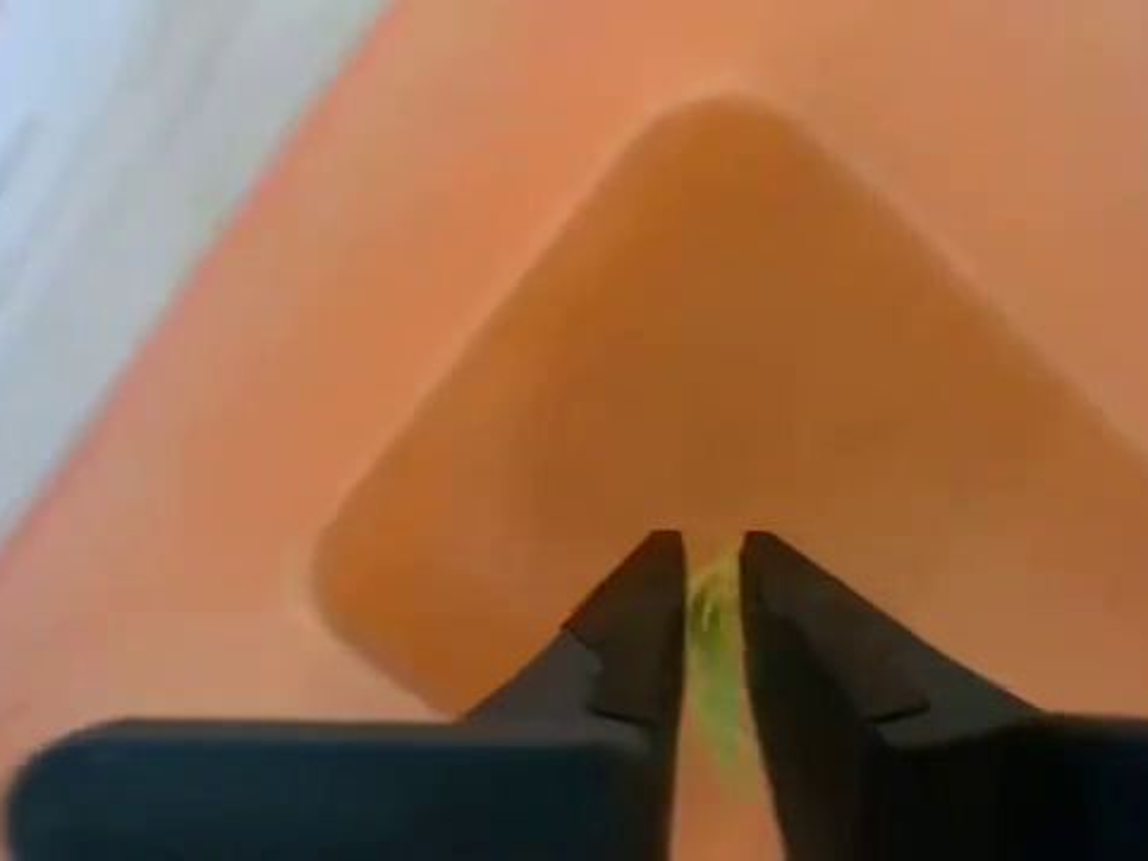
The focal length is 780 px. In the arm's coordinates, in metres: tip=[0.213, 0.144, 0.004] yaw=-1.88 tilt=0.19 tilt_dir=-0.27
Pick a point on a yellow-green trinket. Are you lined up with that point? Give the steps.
Yellow-green trinket: at (713, 644)
Where the gripper would land: (713, 545)
Error right in the picture ~ 0.000 m
Error up in the picture ~ -0.017 m
Picture right, in the arm's axes = (cos(yaw), sin(yaw)) = (cos(-1.88), sin(-1.88)) = (-0.304, -0.953)
Picture up, in the arm's axes = (-sin(yaw), cos(yaw)) = (0.953, -0.304)
Move = error right * picture right + error up * picture up = 0.000 * (-0.304, -0.953) + (-0.017) * (0.953, -0.304) = (-0.016, 0.005) m
Goal = tip + move = (0.213, 0.144) + (-0.016, 0.005) = (0.197, 0.149) m
Distance to move = sqrt((-0.016)**2 + 0.005**2) = 0.017 m
Lined up (within 0.02 m)? 0.017 < 0.02, so yes
